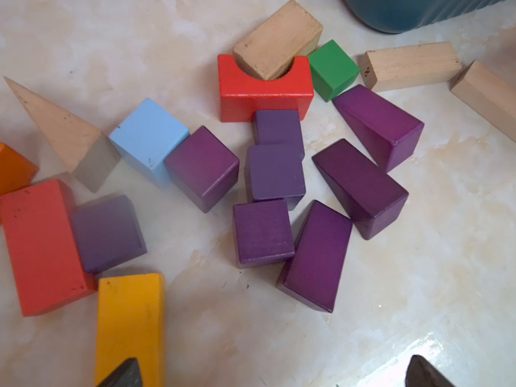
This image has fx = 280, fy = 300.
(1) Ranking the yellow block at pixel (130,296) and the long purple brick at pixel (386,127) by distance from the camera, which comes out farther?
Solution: the long purple brick
